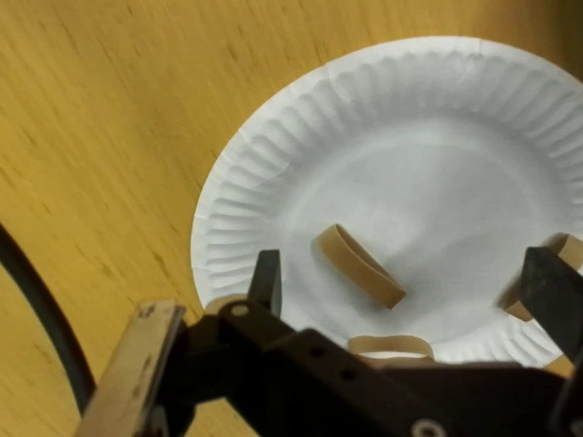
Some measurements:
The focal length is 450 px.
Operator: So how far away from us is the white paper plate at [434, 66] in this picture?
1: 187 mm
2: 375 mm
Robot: 1
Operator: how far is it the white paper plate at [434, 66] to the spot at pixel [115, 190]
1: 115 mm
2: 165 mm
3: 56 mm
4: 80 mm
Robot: 2
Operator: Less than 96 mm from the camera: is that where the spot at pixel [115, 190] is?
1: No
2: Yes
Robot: 1
